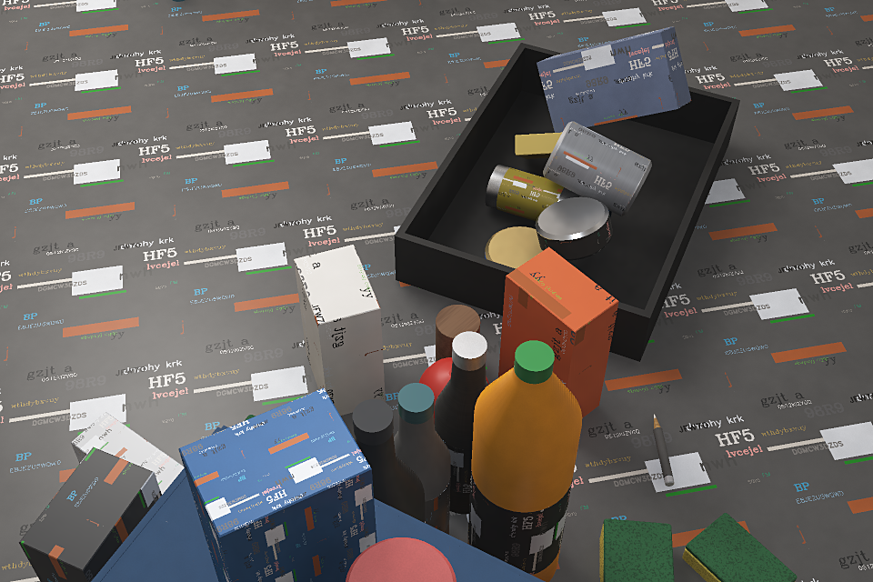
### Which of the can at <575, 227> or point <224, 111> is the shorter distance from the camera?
The can at <575, 227>

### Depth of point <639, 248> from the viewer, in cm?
135 centimetres

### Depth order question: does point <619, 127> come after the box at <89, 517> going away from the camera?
Yes

